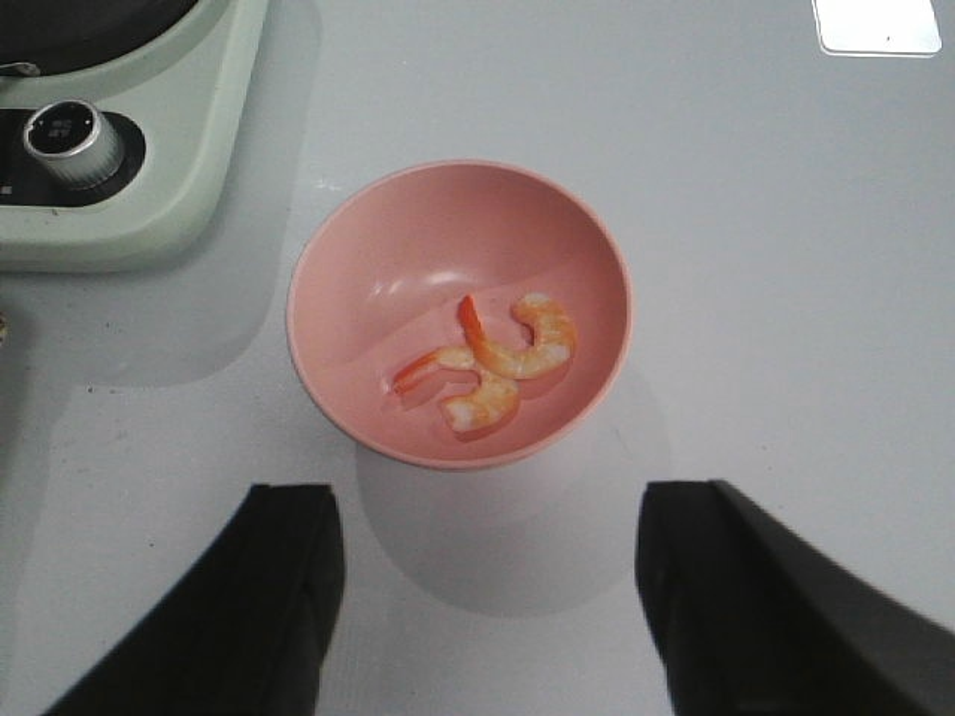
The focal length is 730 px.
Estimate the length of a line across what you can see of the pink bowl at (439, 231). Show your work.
Actual span ≈ 13.2 cm
Edge pixels: (287, 315), (630, 315)
Apparent span = 630 - 287 = 343 px
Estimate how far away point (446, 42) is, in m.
0.426
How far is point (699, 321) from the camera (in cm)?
34.5
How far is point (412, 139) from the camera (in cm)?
39.6
